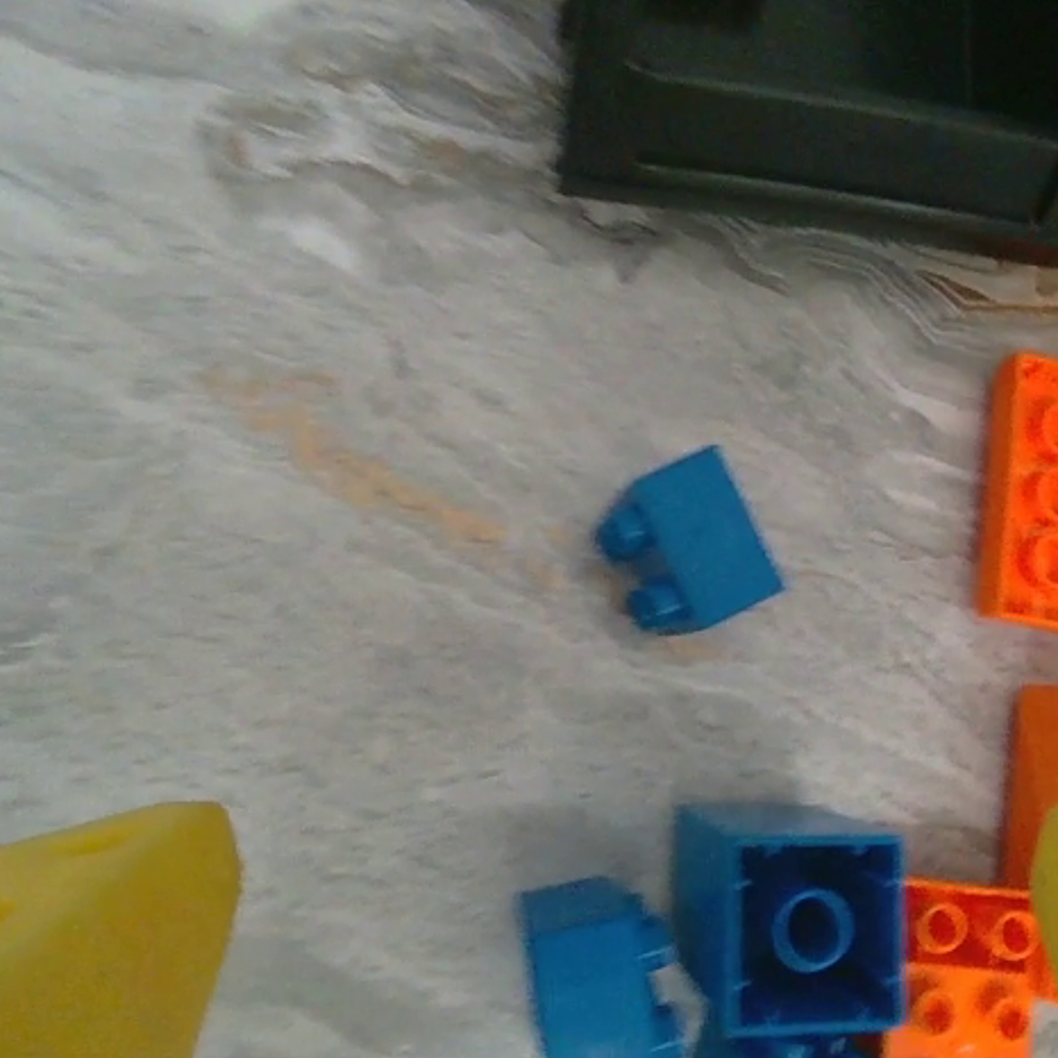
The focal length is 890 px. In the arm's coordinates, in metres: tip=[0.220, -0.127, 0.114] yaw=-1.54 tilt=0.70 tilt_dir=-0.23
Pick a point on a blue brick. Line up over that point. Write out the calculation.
Blue brick: pixel (791, 922)
Where the gripper would land: (534, 787)
Gap right in the picture ≈ 0.042 m
Gap up in the picture ≈ -0.022 m
Picture right, in the arm's axes = (cos(yaw), sin(yaw)) = (cos(-1.54), sin(-1.54)) = (0.031, -1.000)
Picture up, in the arm's axes = (-sin(yaw), cos(yaw)) = (1.000, 0.031)
Move = gap right · picture right + gap up · picture up = 0.042 · (0.031, -1.000) + (-0.022) · (1.000, 0.031) = (-0.021, -0.043) m
Goal = tip + move = (0.220, -0.127) + (-0.021, -0.043) = (0.199, -0.170) m
Length of the move = √((-0.021)² + (-0.043)²) = 0.048 m
Lined up already (within 0.02 m)? 0.048 ≥ 0.02, so no
